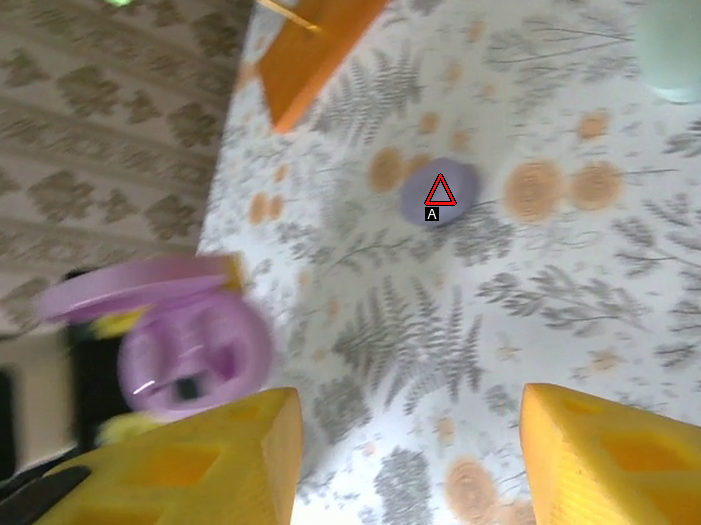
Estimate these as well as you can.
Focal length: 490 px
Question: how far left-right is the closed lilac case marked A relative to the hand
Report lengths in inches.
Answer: 1.0 inches to the right

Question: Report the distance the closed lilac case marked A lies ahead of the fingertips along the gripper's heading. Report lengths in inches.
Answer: about 9.7 inches

